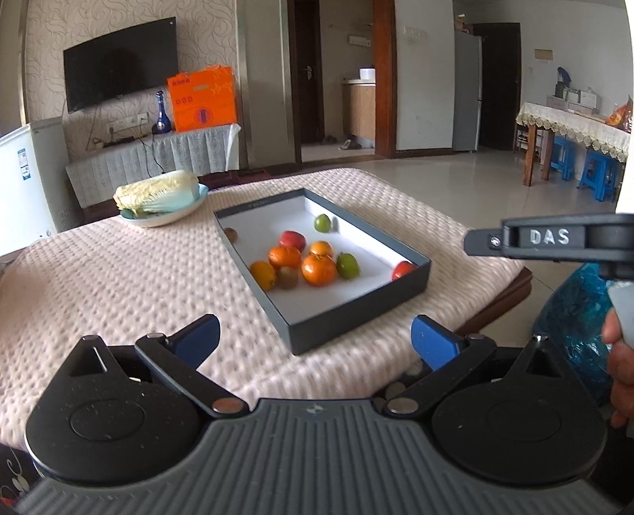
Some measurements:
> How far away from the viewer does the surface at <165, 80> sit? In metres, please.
1.672 m
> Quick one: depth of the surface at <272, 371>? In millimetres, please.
248 mm
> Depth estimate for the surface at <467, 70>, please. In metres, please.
2.606 m
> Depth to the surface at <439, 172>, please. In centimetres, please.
245.6 cm
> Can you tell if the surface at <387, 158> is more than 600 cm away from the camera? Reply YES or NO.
NO
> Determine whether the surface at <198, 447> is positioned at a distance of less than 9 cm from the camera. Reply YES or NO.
YES
